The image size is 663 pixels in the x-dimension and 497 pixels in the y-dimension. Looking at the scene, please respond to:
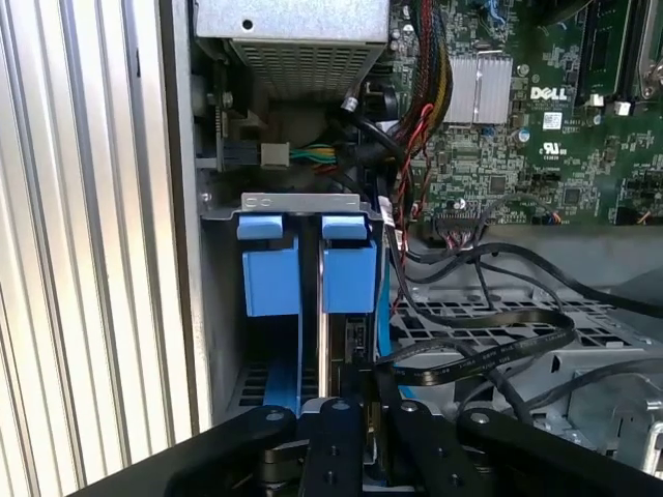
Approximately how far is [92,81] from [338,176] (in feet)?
0.62

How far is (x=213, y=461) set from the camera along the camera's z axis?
0.08 m

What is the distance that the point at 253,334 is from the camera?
0.896ft

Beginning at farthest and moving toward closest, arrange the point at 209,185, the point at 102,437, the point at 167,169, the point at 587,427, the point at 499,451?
1. the point at 102,437
2. the point at 167,169
3. the point at 587,427
4. the point at 209,185
5. the point at 499,451

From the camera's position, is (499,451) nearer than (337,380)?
Yes

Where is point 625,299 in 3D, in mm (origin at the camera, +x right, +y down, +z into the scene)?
(196, 30, 270)

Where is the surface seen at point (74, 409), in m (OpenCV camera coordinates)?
(-0.207, 0.126, 0.328)

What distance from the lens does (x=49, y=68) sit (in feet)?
0.90

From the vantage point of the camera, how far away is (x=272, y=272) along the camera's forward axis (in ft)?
0.52

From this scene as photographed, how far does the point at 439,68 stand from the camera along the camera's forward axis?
211mm

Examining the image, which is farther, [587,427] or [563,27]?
[563,27]

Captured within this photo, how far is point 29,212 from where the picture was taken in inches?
11.52

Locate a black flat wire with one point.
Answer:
(497, 356)

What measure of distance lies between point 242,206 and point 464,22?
0.22 m

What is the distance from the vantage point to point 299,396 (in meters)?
0.21

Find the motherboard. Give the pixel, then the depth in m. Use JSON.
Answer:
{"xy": [539, 136], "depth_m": 0.291}

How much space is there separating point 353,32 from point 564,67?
0.22 metres

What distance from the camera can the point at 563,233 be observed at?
0.32 metres

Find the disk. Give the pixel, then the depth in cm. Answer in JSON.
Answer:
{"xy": [322, 312], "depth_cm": 16.9}

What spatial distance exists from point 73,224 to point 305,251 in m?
0.22
